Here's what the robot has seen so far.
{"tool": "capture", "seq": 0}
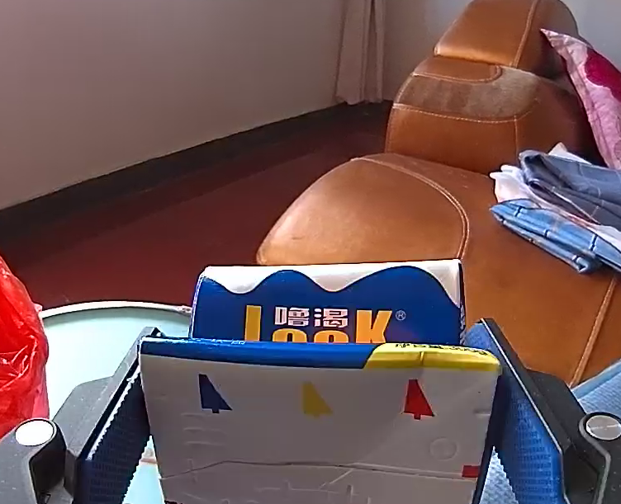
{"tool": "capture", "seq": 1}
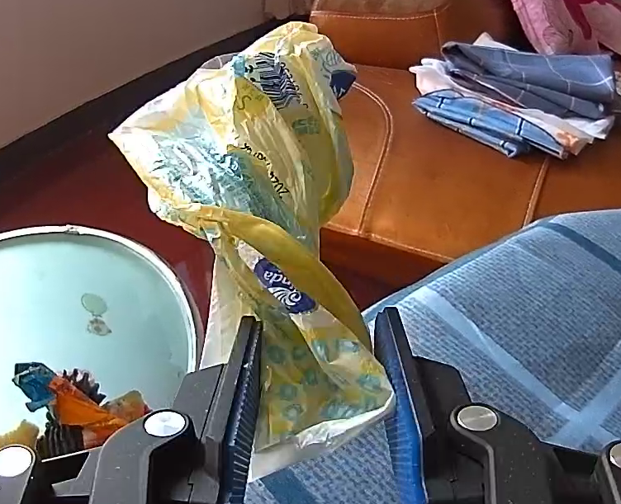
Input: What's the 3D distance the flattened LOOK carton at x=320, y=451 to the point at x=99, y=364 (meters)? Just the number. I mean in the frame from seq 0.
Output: 0.25
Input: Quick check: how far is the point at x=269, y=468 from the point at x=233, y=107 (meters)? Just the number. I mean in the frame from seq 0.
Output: 2.12
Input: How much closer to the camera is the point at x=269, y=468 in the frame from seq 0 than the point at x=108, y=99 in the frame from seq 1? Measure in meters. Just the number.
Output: 1.69
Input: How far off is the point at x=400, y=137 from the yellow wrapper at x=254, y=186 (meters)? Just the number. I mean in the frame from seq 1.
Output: 0.77
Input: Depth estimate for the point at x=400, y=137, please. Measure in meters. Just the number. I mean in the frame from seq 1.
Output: 0.86
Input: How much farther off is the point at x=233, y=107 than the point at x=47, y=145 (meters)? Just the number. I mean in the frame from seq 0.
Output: 0.66
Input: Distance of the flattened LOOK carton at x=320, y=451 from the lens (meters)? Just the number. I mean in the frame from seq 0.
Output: 0.10
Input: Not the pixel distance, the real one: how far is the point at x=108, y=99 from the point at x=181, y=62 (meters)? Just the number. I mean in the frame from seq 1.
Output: 0.45
